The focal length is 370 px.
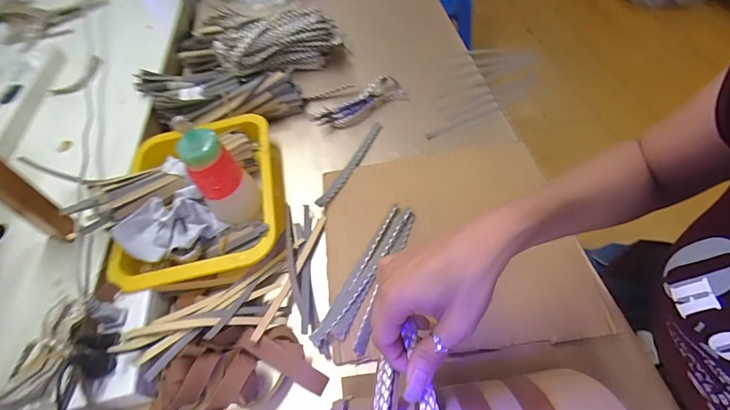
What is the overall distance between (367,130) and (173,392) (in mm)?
411

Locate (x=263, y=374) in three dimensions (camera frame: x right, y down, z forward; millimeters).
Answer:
(-106, 177, 389)

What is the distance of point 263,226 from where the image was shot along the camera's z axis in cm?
43.9

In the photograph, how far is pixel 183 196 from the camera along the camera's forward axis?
1.555ft

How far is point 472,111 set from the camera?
574 millimetres

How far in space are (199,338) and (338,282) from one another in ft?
0.50

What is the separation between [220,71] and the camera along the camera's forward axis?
659mm

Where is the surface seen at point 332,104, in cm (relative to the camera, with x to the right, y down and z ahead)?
(-5.3, -16.6, 61.6)

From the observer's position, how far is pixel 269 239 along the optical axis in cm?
43.8

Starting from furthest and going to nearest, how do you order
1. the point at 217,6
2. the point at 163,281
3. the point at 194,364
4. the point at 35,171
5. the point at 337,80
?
the point at 217,6 > the point at 337,80 > the point at 35,171 > the point at 163,281 > the point at 194,364

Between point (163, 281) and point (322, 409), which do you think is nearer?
point (322, 409)

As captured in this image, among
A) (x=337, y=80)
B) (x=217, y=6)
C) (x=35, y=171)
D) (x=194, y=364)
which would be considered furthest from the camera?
(x=217, y=6)

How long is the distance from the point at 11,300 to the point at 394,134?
525 mm

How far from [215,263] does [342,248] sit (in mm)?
148

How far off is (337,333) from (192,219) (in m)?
0.23

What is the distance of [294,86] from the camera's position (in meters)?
0.60

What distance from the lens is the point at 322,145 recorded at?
1.907ft

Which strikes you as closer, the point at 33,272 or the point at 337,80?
the point at 33,272

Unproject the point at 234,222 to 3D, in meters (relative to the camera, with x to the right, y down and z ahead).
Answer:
(-0.170, 0.022, 0.486)

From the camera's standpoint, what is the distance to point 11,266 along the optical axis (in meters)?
0.46

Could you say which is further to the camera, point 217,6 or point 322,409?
point 217,6

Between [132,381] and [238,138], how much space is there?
311 mm

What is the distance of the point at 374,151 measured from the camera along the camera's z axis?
21.35 inches
